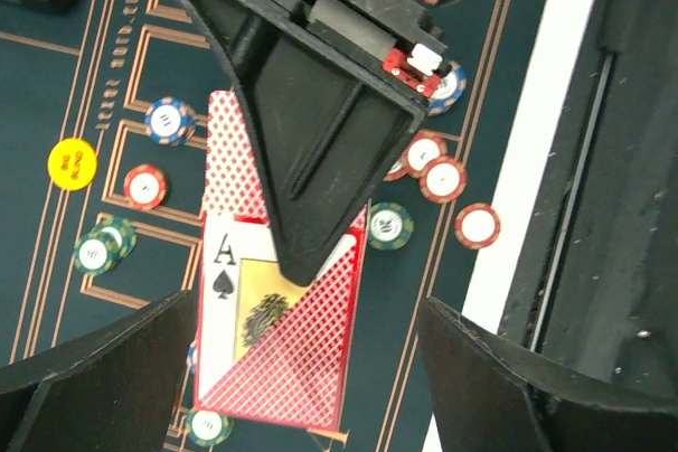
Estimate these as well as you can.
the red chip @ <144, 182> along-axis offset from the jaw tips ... 22.3 cm
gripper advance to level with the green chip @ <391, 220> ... 18.4 cm
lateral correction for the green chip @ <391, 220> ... right
